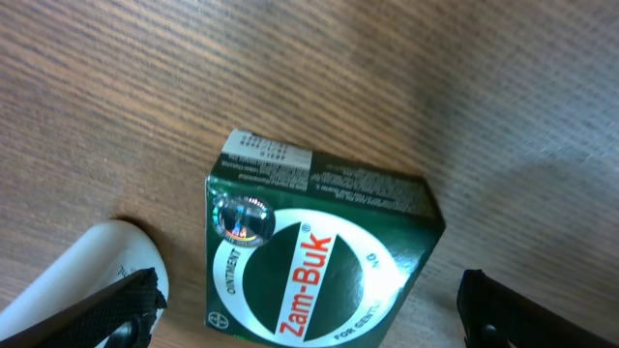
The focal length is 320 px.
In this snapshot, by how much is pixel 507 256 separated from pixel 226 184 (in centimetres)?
10.4

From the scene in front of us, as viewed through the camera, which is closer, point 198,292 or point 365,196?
point 365,196

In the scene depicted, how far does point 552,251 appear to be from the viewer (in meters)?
0.11

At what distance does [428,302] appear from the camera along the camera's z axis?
132mm

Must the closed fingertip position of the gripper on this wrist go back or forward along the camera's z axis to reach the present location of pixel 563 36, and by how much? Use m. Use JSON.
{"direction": "back", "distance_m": 0.018}

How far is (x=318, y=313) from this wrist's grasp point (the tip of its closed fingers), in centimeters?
1.1

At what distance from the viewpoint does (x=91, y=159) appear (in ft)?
0.36

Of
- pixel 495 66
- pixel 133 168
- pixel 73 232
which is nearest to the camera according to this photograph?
pixel 495 66

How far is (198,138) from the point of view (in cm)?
10.1

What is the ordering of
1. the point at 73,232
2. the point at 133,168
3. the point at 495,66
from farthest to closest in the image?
the point at 73,232, the point at 133,168, the point at 495,66

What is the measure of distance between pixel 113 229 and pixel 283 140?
73 millimetres

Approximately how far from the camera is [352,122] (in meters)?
0.09

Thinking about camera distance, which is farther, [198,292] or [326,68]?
[198,292]

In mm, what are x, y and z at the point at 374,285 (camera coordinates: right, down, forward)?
(19, 32, 91)

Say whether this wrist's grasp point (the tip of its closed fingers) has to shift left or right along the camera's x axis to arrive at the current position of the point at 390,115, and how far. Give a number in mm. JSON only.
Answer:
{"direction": "right", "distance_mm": 24}

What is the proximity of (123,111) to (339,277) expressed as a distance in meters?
0.09

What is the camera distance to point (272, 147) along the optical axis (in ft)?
0.31

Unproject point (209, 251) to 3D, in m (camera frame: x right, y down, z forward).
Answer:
(-0.029, 0.023, 0.091)

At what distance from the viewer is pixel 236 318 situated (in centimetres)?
10.4

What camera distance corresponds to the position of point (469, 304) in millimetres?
90

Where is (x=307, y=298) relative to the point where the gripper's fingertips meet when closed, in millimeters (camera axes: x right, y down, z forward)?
(0, 4, 0)

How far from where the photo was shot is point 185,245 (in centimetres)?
12.8

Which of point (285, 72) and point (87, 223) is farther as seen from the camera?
point (87, 223)

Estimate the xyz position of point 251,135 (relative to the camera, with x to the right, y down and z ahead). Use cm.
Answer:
(-1.8, -1.2, 9.7)

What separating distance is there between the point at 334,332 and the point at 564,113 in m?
0.09

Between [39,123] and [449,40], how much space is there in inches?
5.12

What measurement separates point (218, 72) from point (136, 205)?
64 mm
